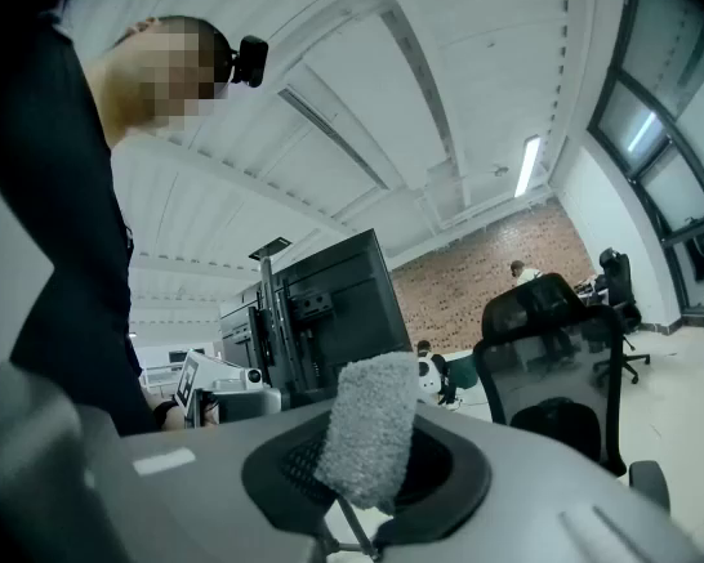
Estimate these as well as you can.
From the camera's viewpoint, is point 451,272 closer in than point 357,210?
(1) No
(2) Yes
Answer: (1)
depth of point 420,272
(1) 3.57 metres
(2) 6.28 metres
Answer: (1)
As seen in the photo, which lies farther from the camera: point 288,211 or point 370,209?
(1) point 288,211
(2) point 370,209
Answer: (2)
Check whether the distance from the camera to point 408,299 is below 2 metres.
(1) Yes
(2) No
Answer: (2)
Based on this photo, what's the distance between point 370,209 and point 451,272?
(1) 1.84 metres
(2) 3.29 metres
Answer: (1)
Camera-to-point 273,349 range?
(1) 0.89 metres
(2) 3.58 metres
(3) 1.79 metres
Answer: (1)
Taking depth into account, what's the distance between point 288,211 and point 408,299?
(1) 5.32 metres
(2) 2.60 metres
Answer: (2)
